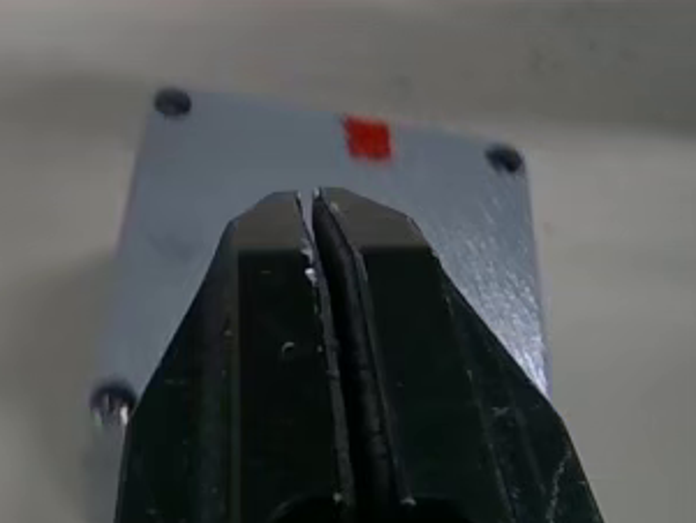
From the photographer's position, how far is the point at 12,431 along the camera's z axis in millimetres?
183

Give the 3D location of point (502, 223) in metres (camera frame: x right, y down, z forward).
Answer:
(0.028, -0.007, 0.170)

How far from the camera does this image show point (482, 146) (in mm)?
179

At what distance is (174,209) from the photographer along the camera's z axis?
0.155 m

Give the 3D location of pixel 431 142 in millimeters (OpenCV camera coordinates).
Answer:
(16, -23, 177)

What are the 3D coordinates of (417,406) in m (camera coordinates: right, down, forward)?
(0.005, 0.010, 0.066)

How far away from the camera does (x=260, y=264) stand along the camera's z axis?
0.253 ft

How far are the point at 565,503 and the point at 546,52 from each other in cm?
23.9

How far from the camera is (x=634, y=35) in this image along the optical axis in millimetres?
300

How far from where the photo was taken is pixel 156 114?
0.171 meters

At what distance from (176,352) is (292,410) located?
0.48 inches

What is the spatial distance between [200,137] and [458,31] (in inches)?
5.40

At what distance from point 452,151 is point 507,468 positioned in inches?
4.60

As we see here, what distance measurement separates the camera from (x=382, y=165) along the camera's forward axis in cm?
17.0

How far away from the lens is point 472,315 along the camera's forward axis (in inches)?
2.95

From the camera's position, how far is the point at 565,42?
0.290m
